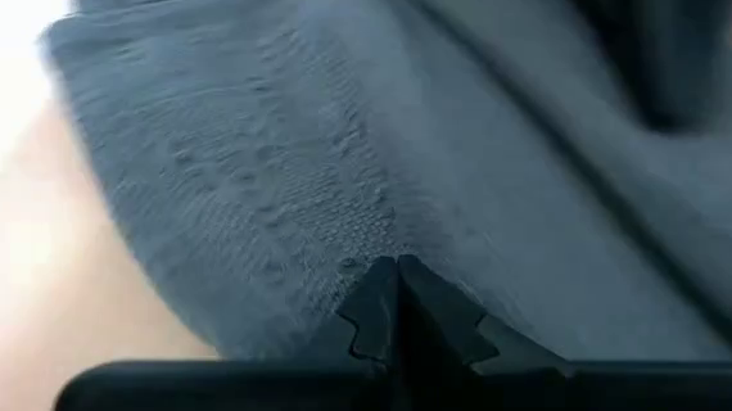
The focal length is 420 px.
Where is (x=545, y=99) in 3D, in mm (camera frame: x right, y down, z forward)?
(60, -36, 141)

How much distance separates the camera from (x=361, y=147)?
5.20 inches

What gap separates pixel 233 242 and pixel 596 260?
0.103 metres

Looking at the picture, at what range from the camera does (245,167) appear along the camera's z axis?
13.1 centimetres

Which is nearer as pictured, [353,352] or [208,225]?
[353,352]

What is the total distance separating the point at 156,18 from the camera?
15.9 centimetres

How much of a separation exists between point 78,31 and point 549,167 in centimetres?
17.5

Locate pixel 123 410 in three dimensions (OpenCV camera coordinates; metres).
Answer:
(-0.020, 0.017, 0.034)

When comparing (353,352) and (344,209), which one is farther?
(344,209)

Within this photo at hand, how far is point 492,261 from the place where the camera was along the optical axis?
11.5 cm

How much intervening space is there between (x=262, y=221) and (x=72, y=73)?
93mm

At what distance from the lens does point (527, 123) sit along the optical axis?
0.459 ft

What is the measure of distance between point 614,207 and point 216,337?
4.76 inches

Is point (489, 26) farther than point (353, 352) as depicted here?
Yes

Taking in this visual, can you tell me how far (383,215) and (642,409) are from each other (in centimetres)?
9.1

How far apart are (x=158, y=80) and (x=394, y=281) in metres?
0.117

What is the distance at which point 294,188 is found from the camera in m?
0.127

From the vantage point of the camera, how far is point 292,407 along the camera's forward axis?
0.034m

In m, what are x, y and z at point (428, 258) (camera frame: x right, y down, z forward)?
(0.017, 0.015, 0.116)

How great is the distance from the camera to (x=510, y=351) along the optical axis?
0.061 metres

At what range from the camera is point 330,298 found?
4.42 inches
